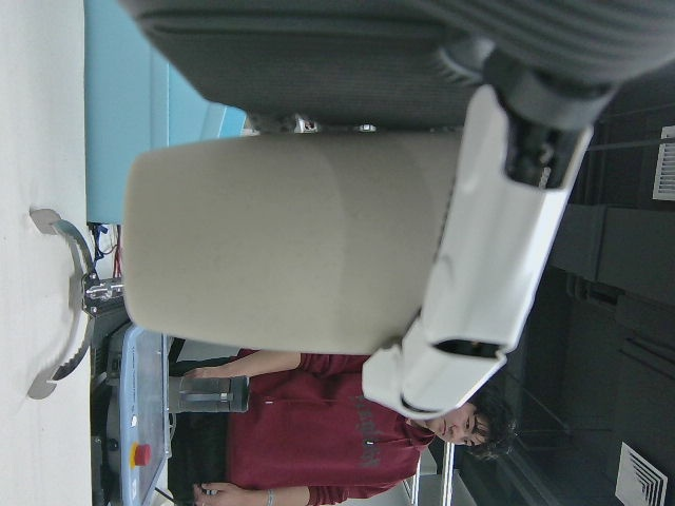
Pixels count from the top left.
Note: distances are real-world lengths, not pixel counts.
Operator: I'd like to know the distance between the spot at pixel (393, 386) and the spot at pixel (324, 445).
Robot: Around 144.4 centimetres.
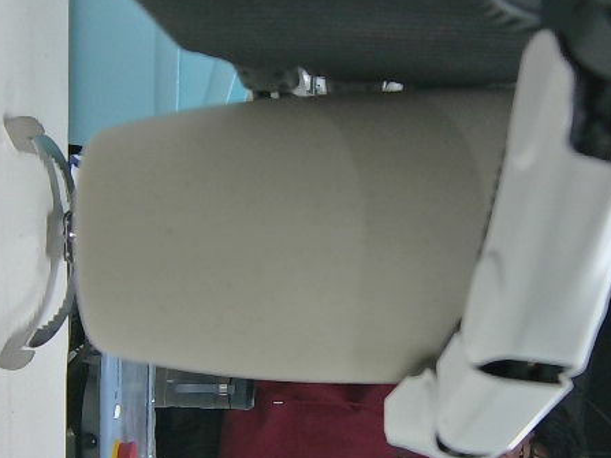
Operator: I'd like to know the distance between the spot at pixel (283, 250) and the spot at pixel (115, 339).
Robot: Around 3.9 centimetres.
